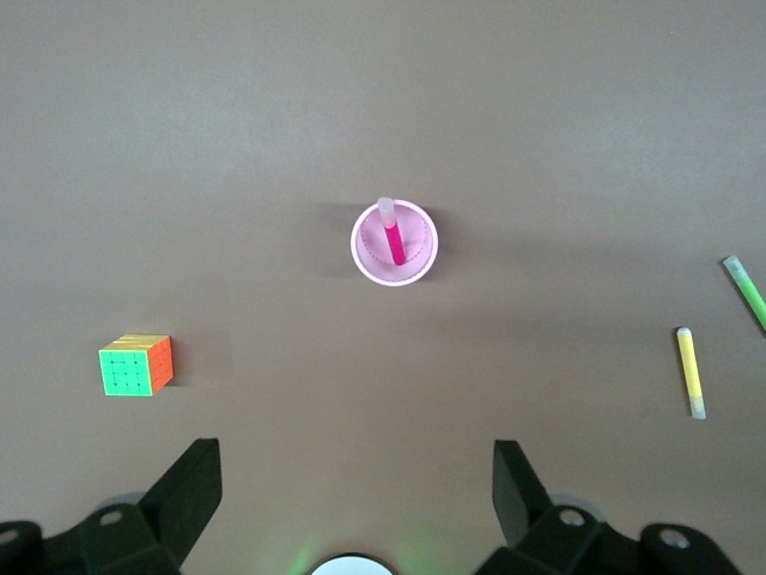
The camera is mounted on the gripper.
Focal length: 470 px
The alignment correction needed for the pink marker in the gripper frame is 0 in to the right and 5 in up.
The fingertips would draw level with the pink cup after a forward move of 15 in.
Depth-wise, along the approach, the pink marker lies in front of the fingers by 12 in.
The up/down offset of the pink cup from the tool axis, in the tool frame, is 2 in up.
